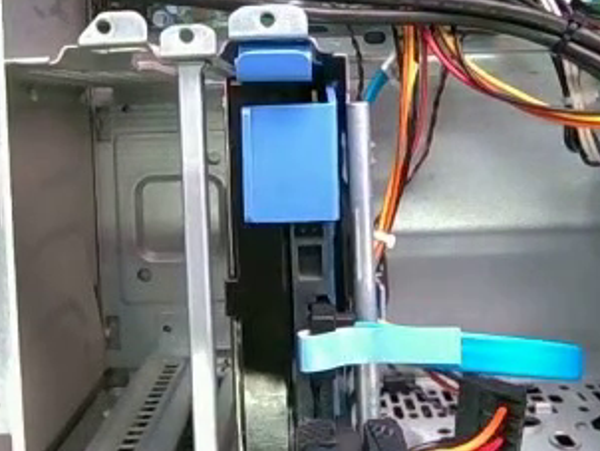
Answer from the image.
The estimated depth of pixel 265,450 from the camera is 19 centimetres.
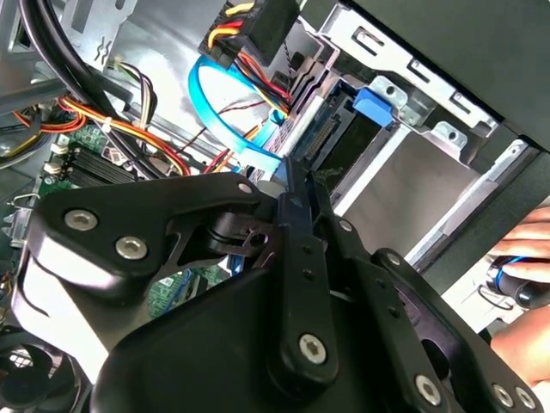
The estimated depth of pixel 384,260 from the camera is 11 centimetres.
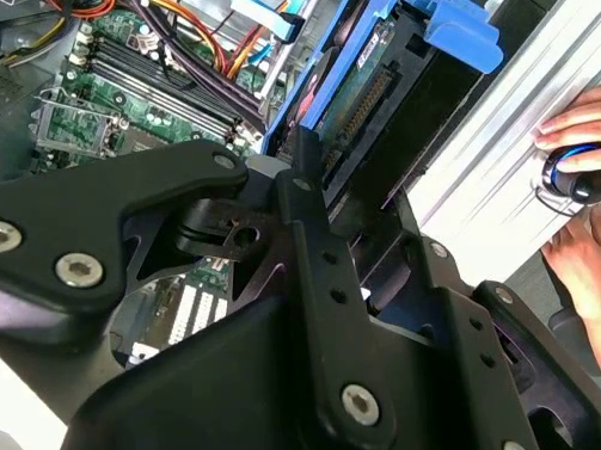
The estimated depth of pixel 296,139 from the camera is 15 centimetres.
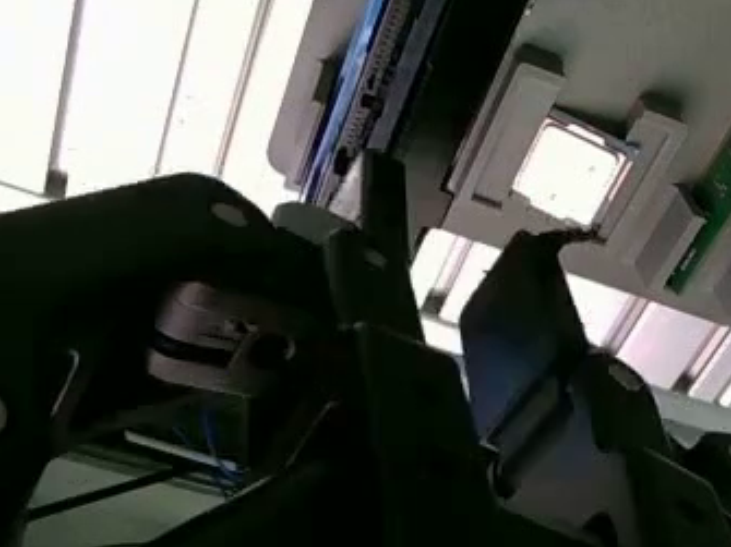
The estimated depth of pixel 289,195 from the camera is 34 centimetres.
